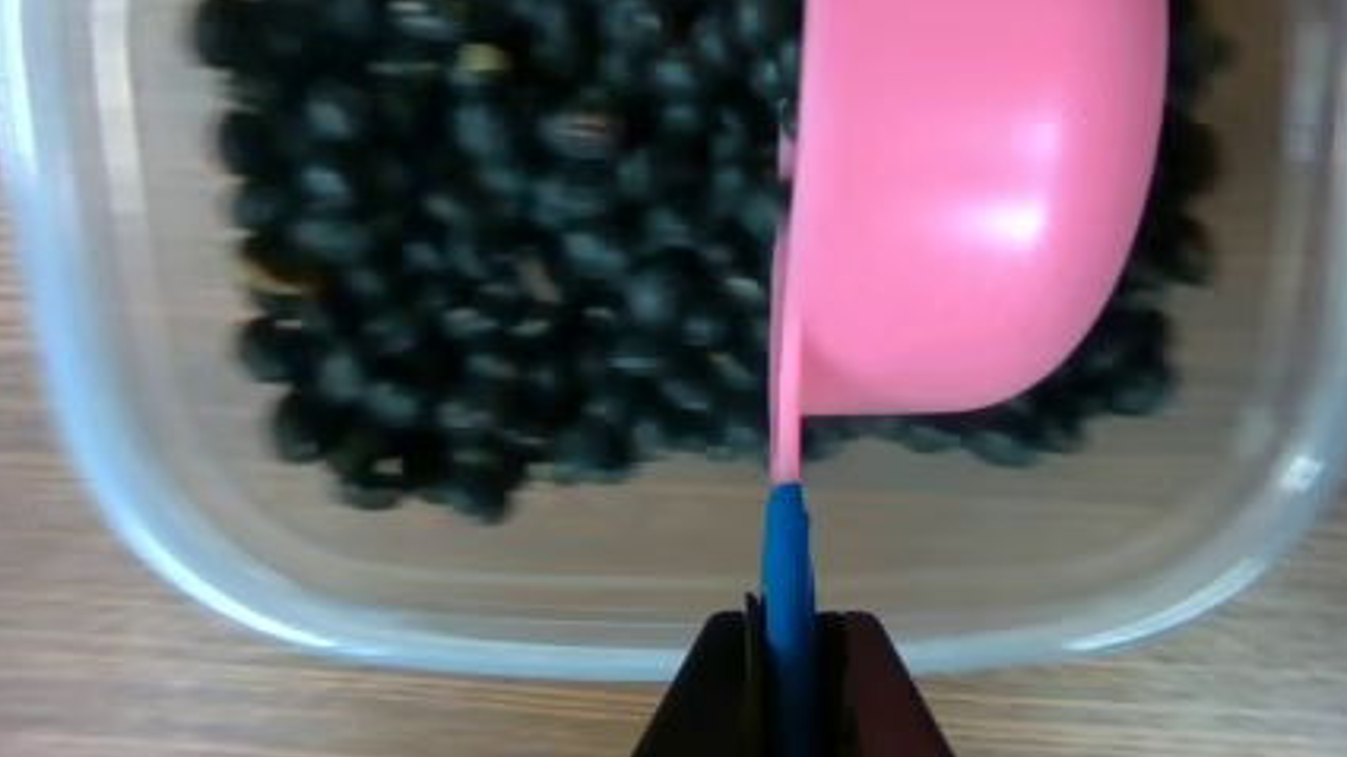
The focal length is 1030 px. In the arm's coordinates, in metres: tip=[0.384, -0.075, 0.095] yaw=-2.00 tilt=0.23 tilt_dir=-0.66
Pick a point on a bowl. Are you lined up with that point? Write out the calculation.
Bowl: pixel (1022, 568)
Where the gripper would land: (777, 429)
Gap right in the image ≈ 0.050 m
Gap up in the image ≈ -0.045 m
Image right, in the arm's axes = (cos(yaw), sin(yaw)) = (cos(-2.00), sin(-2.00)) = (-0.416, -0.909)
Image up, in the arm's axes = (-sin(yaw), cos(yaw)) = (0.909, -0.416)
Move = gap right × image right + gap up × image up = 0.050 × (-0.416, -0.909) + (-0.045) × (0.909, -0.416) = (-0.062, -0.027) m
Goal = tip + move = (0.384, -0.075) + (-0.062, -0.027) = (0.322, -0.102) m
Length of the move = √((-0.062)² + (-0.027)²) = 0.068 m
Lined up (within 0.02 m)? 0.068 ≥ 0.02, so no
